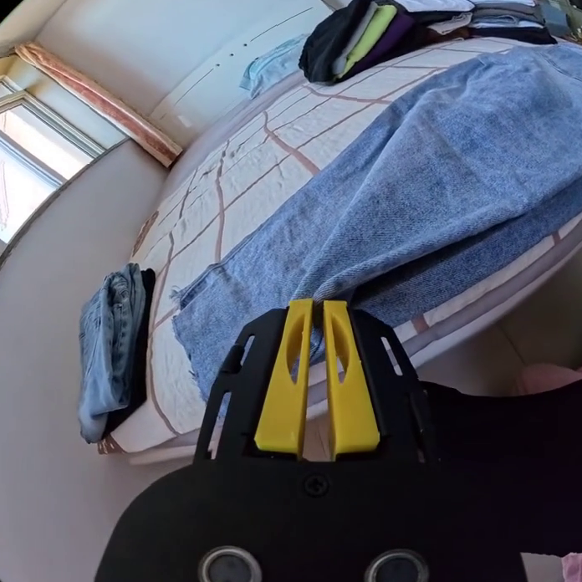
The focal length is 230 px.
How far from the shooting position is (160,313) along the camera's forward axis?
53.2 centimetres

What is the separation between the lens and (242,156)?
762mm

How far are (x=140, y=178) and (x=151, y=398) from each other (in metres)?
2.178

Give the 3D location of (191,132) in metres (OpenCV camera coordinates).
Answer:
(-1.197, -1.881, 2.307)

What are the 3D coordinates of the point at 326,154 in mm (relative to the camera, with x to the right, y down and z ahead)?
(66, -270, 418)

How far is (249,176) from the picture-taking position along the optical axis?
1.981 feet

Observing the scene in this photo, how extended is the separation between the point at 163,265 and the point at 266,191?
435mm

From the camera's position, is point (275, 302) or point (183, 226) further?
point (183, 226)

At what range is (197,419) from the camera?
361 millimetres

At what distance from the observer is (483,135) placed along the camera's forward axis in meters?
0.191

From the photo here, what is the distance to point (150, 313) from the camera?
583 millimetres

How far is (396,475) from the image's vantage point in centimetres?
4.3

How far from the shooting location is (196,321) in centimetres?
37.1

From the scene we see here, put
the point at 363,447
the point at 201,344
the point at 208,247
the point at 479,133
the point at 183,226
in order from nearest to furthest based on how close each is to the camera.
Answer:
the point at 363,447
the point at 479,133
the point at 201,344
the point at 208,247
the point at 183,226

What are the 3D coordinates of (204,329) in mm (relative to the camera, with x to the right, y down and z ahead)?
(-138, 60, 357)

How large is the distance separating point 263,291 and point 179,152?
2.712 metres

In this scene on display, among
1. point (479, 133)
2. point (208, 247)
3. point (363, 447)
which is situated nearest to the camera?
point (363, 447)

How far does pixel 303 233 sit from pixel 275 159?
364 millimetres

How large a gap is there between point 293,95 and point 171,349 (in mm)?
1198

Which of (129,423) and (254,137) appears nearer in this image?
(129,423)

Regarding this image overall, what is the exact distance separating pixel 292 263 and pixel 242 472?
0.908 feet

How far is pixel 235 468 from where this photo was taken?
0.157ft
